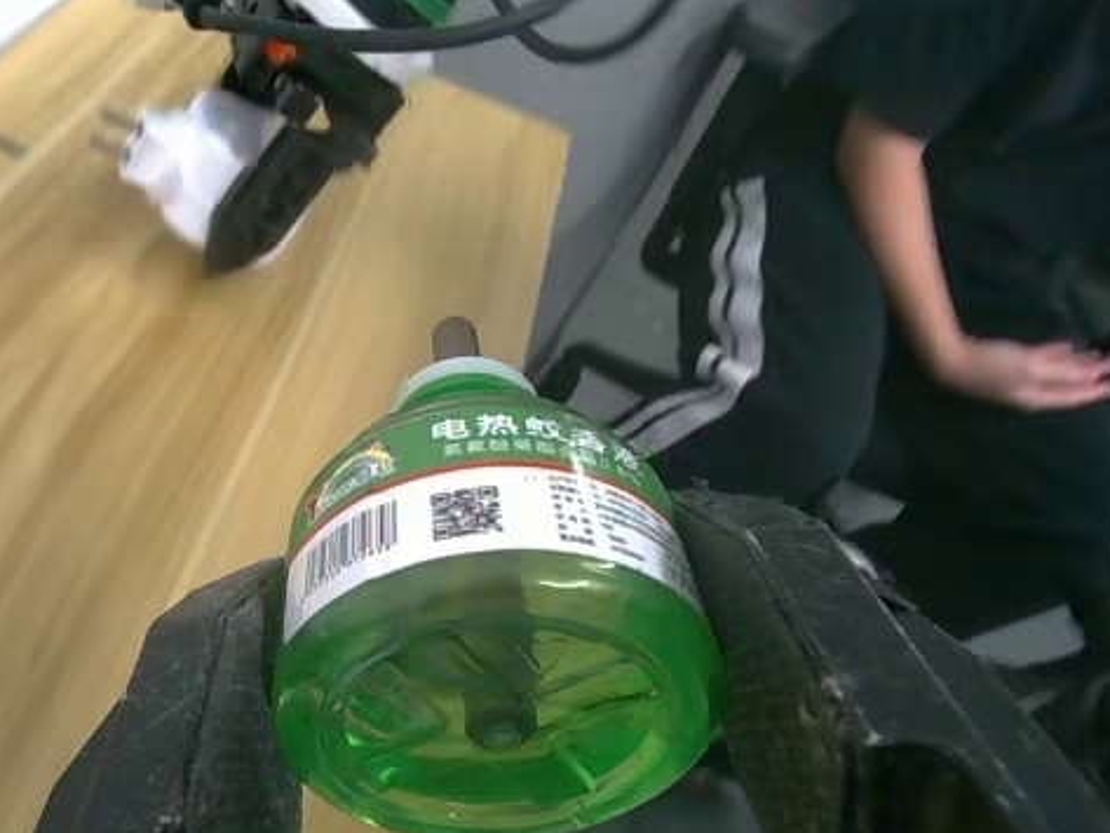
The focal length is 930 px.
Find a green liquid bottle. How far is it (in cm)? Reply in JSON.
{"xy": [479, 625], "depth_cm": 7.9}
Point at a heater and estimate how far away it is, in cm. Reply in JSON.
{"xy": [177, 158], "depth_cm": 31.9}
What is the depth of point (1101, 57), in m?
0.80
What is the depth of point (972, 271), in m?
0.92
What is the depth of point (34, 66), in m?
0.40
